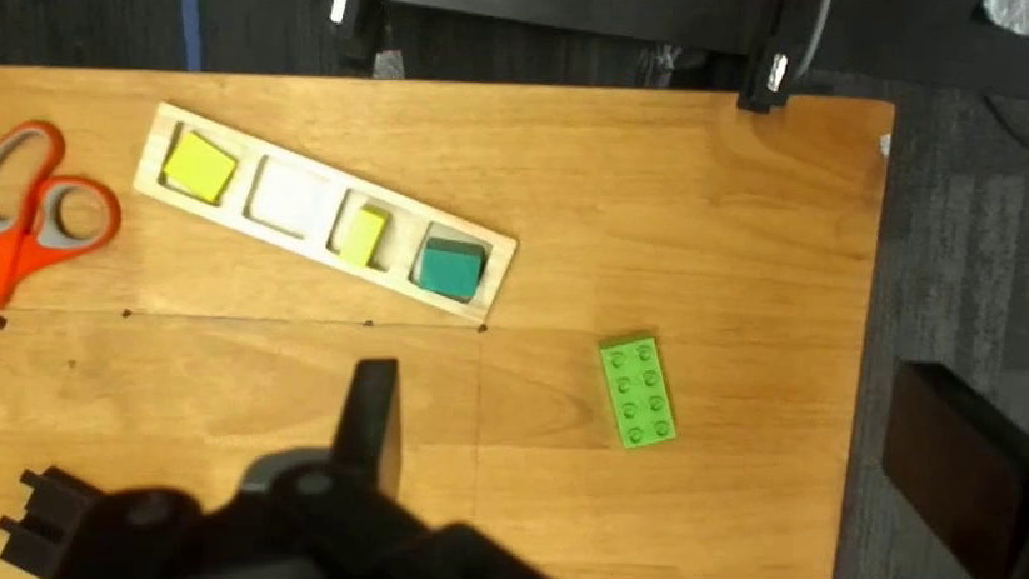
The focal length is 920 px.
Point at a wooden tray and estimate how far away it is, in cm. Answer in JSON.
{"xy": [313, 245], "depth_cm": 52.9}
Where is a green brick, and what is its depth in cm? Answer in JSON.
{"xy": [637, 390], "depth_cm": 53.5}
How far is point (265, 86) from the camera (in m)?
0.518
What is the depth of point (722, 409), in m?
0.555
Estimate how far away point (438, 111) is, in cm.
51.9
